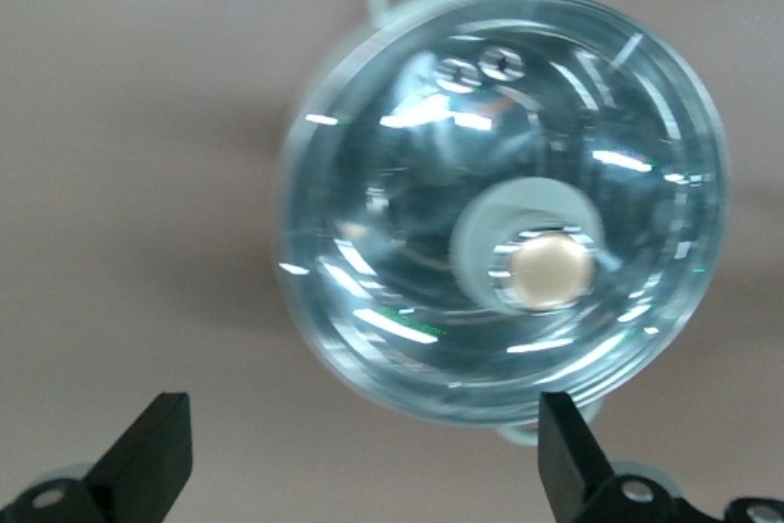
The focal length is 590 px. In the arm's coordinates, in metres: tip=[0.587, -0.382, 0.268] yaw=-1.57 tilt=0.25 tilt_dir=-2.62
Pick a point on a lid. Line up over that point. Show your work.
Lid: pixel (505, 198)
Spot straight below the gripper: (338, 153)
Error right in the image ≈ 0.078 m
Error up in the image ≈ 0.012 m, ignoring height (the point only appears below the landing spot because of the viewpoint)
Image right, in the arm's axes = (cos(yaw), sin(yaw)) = (cos(-1.57), sin(-1.57)) = (0.001, -1.000)
Image up, in the arm's axes = (-sin(yaw), cos(yaw)) = (1.000, 0.001)
Move = error right · image right + error up · image up = 0.078 · (0.001, -1.000) + 0.012 · (1.000, 0.001) = (0.012, -0.078) m
Goal = tip + move = (0.587, -0.382) + (0.012, -0.078) = (0.599, -0.460) m
Length of the move = √(0.012² + (-0.078)²) = 0.079 m
Lined up before moving (within 0.02 m)? 0.079 ≥ 0.02, so no
